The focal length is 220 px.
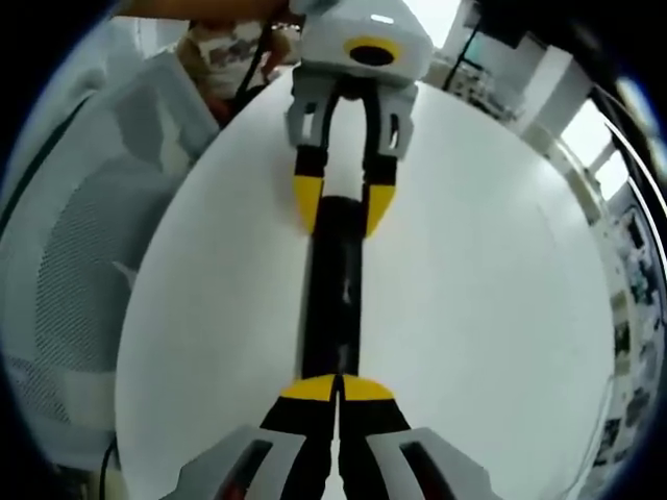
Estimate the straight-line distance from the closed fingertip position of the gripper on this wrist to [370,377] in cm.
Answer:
3.6

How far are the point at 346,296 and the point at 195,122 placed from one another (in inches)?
11.44

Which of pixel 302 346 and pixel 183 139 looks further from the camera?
pixel 183 139

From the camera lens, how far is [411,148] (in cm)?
26.3

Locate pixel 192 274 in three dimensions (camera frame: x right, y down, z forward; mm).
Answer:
(-118, 6, 154)

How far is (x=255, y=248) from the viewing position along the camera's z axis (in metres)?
0.172

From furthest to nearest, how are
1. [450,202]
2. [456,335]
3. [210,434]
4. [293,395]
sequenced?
[450,202], [456,335], [210,434], [293,395]

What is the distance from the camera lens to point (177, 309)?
0.462 ft

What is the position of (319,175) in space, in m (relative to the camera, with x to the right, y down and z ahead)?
(-0.012, -0.066, 0.150)

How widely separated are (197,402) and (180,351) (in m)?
0.041

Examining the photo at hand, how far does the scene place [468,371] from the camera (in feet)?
0.514

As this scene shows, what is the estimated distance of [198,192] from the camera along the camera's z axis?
185 millimetres

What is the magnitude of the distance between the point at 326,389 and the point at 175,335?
13.0cm

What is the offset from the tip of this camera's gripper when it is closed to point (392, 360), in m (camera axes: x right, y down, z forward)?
(0.032, 0.017, 0.026)

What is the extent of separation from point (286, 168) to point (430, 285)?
7.27 inches

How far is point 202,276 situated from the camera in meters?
0.155

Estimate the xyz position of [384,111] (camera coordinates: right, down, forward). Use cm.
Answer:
(3.5, -11.2, 12.8)

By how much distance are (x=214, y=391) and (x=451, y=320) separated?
20.3 cm

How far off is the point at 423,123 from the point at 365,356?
0.383 metres

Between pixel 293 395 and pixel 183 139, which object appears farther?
pixel 183 139

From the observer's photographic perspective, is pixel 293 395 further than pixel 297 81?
No

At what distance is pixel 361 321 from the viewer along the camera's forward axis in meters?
0.152

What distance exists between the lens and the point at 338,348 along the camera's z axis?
0.446 feet

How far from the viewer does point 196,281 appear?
152mm

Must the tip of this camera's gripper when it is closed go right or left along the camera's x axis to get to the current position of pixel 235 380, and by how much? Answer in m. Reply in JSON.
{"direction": "left", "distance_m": 0.083}

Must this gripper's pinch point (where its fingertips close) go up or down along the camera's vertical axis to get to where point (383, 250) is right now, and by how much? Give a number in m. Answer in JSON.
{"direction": "up", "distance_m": 0.069}

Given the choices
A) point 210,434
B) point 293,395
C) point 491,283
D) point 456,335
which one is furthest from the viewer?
point 491,283
